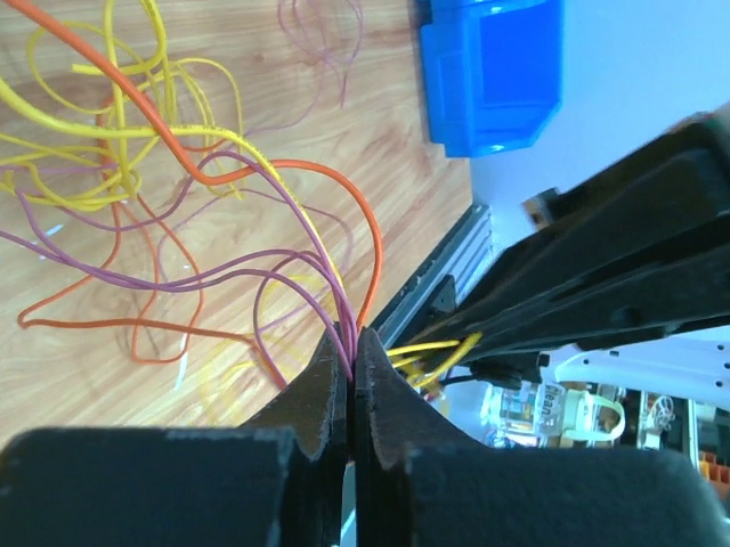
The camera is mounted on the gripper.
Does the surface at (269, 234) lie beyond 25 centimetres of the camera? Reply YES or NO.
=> YES
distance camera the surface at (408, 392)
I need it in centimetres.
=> The camera is 9.3 centimetres from the surface at (408, 392).
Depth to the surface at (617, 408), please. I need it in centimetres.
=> 84.4 centimetres.
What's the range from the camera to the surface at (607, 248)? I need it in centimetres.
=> Close to 17.1 centimetres.
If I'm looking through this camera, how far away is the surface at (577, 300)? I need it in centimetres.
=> Maybe 17.9 centimetres.
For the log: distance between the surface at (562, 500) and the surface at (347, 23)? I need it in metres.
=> 0.444 metres or so.
